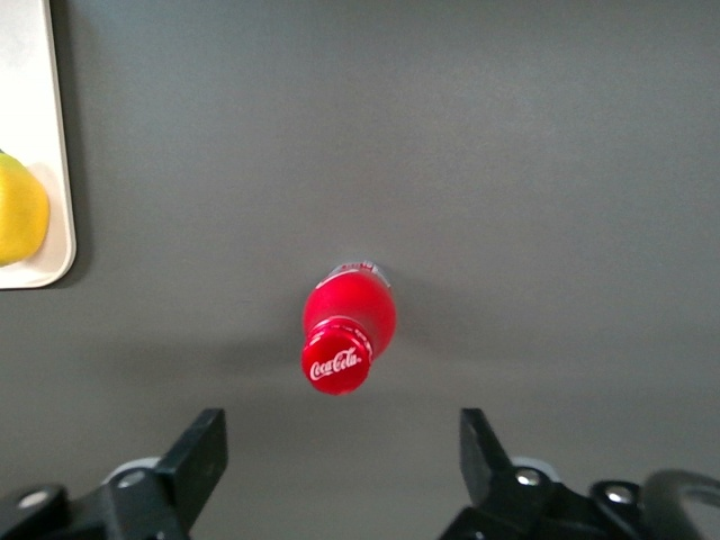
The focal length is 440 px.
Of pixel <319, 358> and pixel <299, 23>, pixel <299, 23> is lower.
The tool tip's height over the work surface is 8 in.
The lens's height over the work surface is 13 in.
